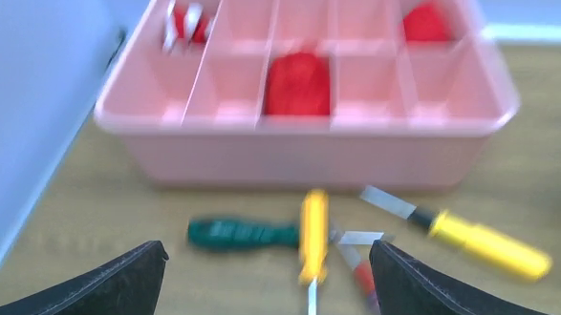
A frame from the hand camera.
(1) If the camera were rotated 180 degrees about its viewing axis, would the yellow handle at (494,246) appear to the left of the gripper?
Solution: Yes.
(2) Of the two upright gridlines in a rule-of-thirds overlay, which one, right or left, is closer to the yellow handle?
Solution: Right.
